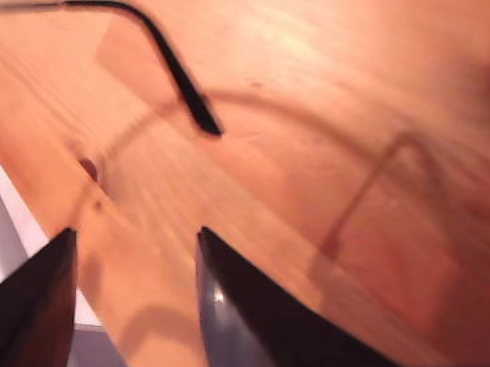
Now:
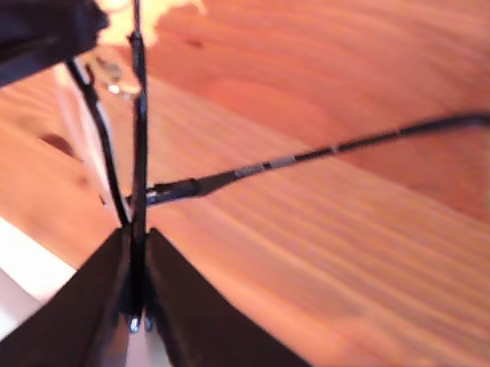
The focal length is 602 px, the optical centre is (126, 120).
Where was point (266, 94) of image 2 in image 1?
[244, 150]
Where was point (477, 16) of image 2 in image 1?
[432, 102]
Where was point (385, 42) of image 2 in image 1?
[347, 116]
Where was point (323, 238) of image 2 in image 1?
hidden
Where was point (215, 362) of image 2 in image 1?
on the gripper
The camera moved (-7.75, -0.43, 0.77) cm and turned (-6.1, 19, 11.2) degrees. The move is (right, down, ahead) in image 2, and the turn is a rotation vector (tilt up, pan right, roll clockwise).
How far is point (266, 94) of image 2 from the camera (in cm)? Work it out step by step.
Same point in image 1: (244, 150)
Lens distortion: small
Corrected for the turn = (244, 150) rotated by (6.1, -19, -11.2) degrees = (41, 82)
Shift in x = 41 - 266 = -225 px
Pixels from centre = 41 - 126 = -85 px
Depth = (focal length * move right - pixels from centre * move ahead) / shift = (602 * (-7.75) - (-85) * 0.77) / (-225) = (-4665.5 - (-65.45)) / (-225) = -4600.05 / (-225) = 20.4 cm
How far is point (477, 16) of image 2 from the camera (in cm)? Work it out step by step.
Same point in image 1: (432, 102)
Lens distortion: small
Corrected for the turn = (432, 102) rotated by (6.1, -19, -11.2) degrees = (199, 7)
Shift in x = 199 - 477 = -278 px
Pixels from centre = 199 - 126 = 73 px
Depth = (focal length * move right - pixels from centre * move ahead) / shift = (602 * (-7.75) - 73 * 0.77) / (-278) = (-4665.5 - 56.21) / (-278) = -4721.71 / (-278) = 17.0 cm
